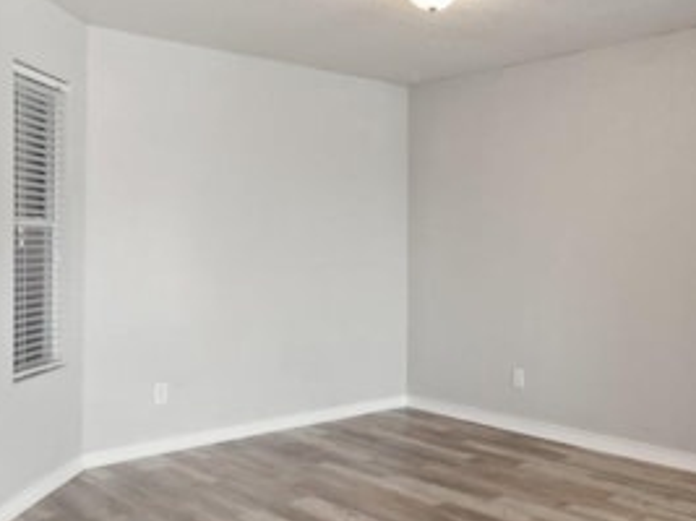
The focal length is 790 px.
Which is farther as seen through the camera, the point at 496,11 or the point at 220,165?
the point at 220,165

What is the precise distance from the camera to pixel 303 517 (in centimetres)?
385

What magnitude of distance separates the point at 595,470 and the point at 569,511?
0.79 m

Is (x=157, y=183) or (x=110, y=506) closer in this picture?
(x=110, y=506)

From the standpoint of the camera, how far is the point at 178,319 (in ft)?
16.8

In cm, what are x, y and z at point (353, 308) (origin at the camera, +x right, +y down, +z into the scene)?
(5, 37, 609)

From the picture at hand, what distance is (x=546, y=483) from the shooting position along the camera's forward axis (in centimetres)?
432

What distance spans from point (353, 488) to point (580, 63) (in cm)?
306

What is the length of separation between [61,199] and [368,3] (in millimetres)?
2012

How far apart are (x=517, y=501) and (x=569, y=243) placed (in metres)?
1.89

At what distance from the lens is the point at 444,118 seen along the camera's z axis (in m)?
6.08

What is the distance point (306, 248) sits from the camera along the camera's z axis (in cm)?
578

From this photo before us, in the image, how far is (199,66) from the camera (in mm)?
5161

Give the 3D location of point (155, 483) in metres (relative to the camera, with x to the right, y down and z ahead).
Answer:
(-1.04, 1.21, 4.41)

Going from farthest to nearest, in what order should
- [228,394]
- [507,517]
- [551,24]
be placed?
1. [228,394]
2. [551,24]
3. [507,517]

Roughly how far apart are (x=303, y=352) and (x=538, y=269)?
5.85 ft

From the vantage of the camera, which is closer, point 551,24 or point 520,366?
point 551,24

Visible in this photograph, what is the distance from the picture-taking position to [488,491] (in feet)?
13.8

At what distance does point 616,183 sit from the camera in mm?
4915

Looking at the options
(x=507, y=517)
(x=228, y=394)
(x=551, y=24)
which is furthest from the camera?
(x=228, y=394)

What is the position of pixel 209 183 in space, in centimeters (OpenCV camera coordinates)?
(-89, -51, 524)

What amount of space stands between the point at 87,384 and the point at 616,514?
3038 mm

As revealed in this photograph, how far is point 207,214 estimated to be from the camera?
5.24 metres
